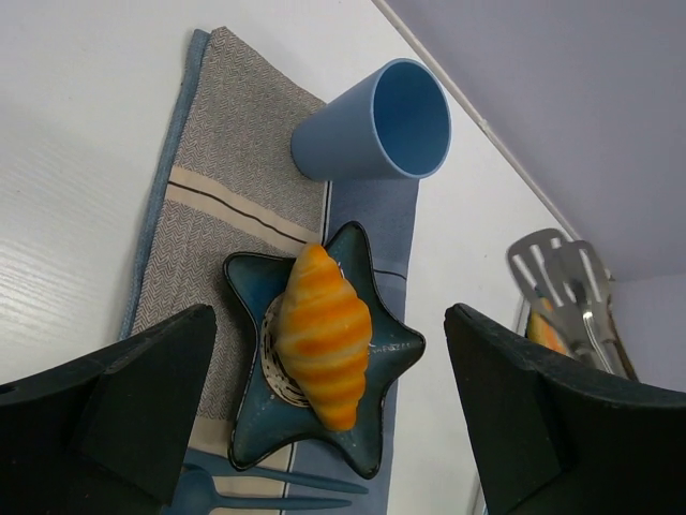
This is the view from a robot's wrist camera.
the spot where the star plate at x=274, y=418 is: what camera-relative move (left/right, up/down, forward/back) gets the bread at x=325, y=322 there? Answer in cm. 4 to the left / 8 down / 1 forward
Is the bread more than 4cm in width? Yes.
